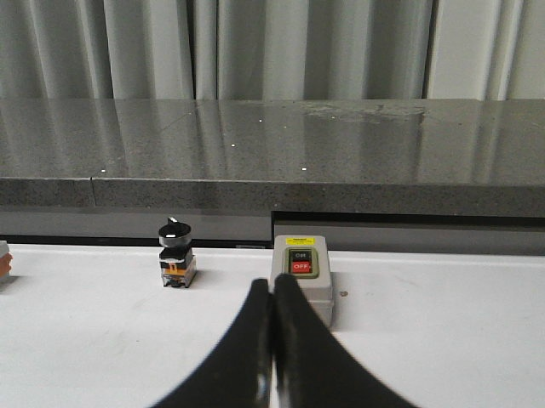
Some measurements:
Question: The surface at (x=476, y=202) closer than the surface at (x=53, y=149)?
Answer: Yes.

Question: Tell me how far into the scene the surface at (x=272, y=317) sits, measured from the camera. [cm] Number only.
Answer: 8.9

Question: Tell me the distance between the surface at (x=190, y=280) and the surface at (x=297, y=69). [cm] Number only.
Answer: 75.5

